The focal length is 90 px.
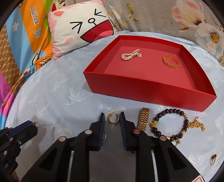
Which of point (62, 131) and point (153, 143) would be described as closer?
point (153, 143)

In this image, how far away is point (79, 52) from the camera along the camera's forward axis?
0.33 meters

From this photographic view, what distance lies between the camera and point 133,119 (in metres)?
0.12

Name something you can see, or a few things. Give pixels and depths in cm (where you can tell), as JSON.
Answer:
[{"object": "small ring", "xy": [213, 159]}, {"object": "gold chain", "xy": [196, 123]}, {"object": "cartoon pillow", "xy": [81, 28], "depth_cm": 29.6}, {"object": "dark bead bracelet", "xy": [167, 123]}, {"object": "pearl bracelet", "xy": [130, 55]}, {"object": "gold ring", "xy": [170, 61]}]

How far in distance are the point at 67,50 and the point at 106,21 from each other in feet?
0.82

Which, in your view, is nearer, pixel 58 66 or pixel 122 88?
pixel 122 88

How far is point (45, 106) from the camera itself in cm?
15.8

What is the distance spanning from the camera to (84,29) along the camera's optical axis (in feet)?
1.00

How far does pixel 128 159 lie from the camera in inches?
3.45

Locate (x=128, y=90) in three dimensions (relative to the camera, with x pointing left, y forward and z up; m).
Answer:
(-0.024, 0.128, 0.006)

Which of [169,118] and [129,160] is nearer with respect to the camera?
[129,160]

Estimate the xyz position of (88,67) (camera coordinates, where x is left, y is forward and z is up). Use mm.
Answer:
(41, 138, 45)

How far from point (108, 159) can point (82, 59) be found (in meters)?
0.29

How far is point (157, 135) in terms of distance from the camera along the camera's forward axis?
98 mm

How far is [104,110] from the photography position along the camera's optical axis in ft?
0.46

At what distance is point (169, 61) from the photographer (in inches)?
8.22

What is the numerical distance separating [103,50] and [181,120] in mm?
212

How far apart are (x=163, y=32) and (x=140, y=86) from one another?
0.44 meters
